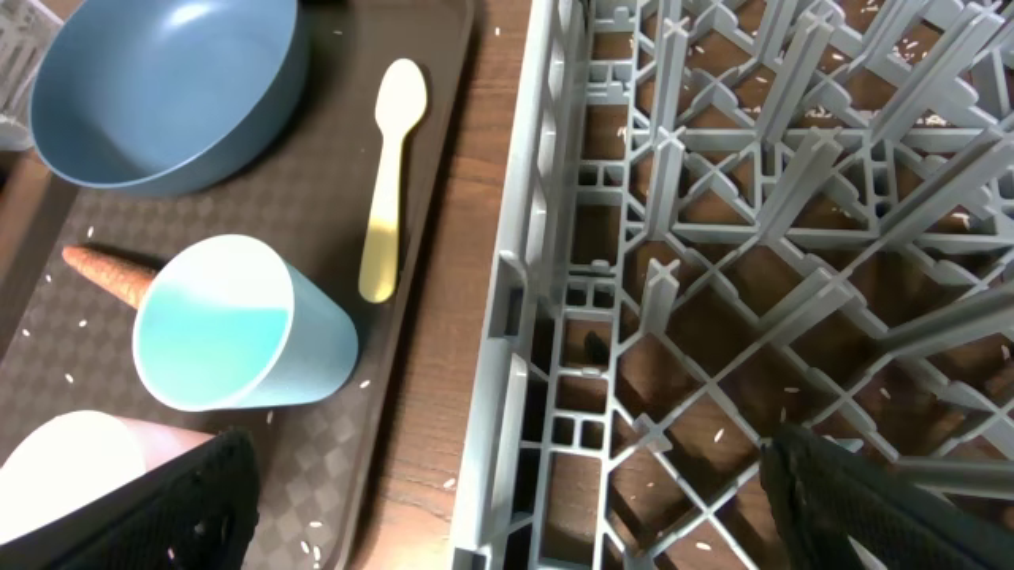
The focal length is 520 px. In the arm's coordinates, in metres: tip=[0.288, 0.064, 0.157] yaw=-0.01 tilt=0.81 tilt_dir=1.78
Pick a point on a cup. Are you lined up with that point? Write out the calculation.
Cup: at (238, 341)
Where the gripper would land, going straight down: (577, 472)
Offset right in the picture ≈ -0.166 m
Offset up in the picture ≈ 0.060 m
Picture right, in the arm's axes = (cos(yaw), sin(yaw)) = (cos(-0.01), sin(-0.01)) = (1.000, -0.010)
Picture up, in the arm's axes = (-sin(yaw), cos(yaw)) = (0.010, 1.000)
Move = offset right × picture right + offset up × picture up = -0.166 × (1.000, -0.010) + 0.060 × (0.010, 1.000) = (-0.165, 0.062) m
Goal = tip + move = (0.288, 0.064) + (-0.165, 0.062) = (0.123, 0.126) m
Distance to move = √((-0.165)² + 0.062²) = 0.176 m
Lined up (within 0.02 m)? 0.176 ≥ 0.02, so no
